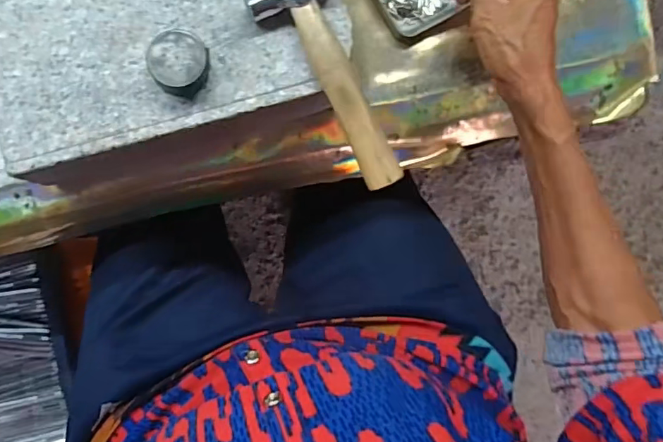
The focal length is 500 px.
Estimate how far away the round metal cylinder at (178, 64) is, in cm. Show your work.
Edges: (178, 28), (178, 98)
Physical size ≈ 4.5 cm
Apparent size = 98 - 28 = 70 px
Depth = focal length * physical size / apparent size = 500 * 4.5 / 70 = 32.1 cm
